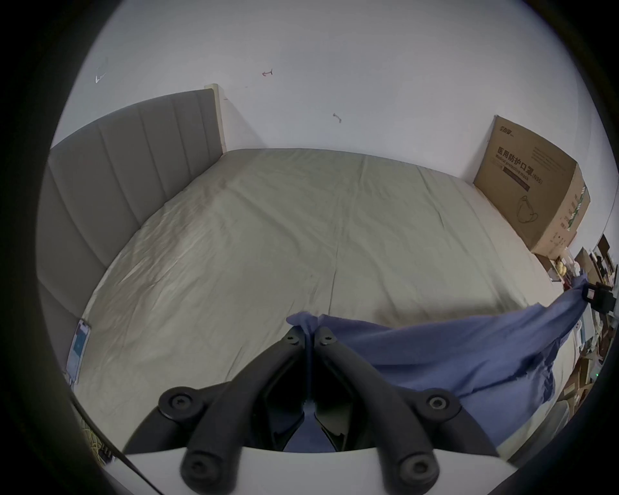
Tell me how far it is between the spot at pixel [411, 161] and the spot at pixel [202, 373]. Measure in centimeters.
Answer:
114.2 cm
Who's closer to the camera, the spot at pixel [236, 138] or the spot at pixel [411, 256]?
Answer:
the spot at pixel [411, 256]
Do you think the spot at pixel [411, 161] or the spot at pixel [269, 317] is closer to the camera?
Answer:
the spot at pixel [269, 317]
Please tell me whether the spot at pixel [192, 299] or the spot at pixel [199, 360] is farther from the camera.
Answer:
the spot at pixel [192, 299]
